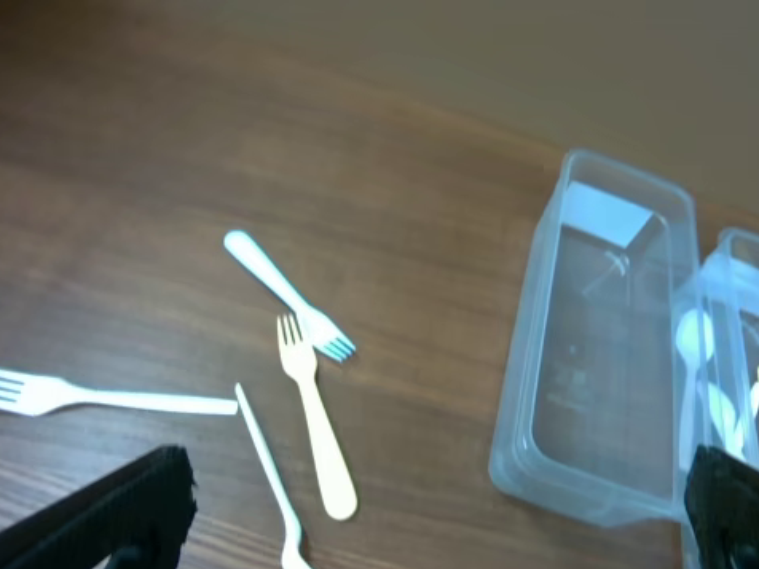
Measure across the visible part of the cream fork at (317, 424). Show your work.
True size ≈ 16.4 cm
Endpoints: (285, 316), (345, 518)
Apparent size = √((345 − 285)² + (518 − 316)²) = 211 px
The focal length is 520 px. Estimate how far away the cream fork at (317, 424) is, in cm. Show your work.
Distance from the camera = focal length × true size / apparent size = 520 × 16.4 / 211 = 40.4 cm
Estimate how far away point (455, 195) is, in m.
0.555
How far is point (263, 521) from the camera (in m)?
0.341
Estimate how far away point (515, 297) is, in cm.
49.7
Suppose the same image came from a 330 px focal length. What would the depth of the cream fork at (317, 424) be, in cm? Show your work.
Distance from the camera = focal length × true size / apparent size = 330 × 16.4 / 211 = 25.6 cm
